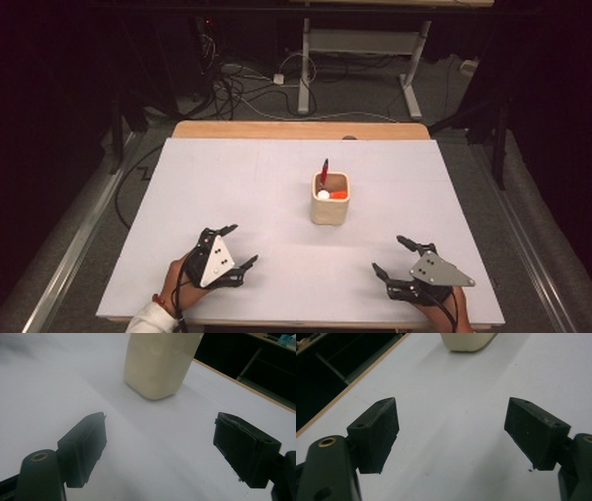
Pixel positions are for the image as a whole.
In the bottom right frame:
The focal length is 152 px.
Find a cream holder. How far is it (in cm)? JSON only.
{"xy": [467, 341], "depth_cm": 22.4}
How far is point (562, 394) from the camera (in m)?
0.141
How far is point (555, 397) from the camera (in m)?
0.142
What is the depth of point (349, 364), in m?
1.429
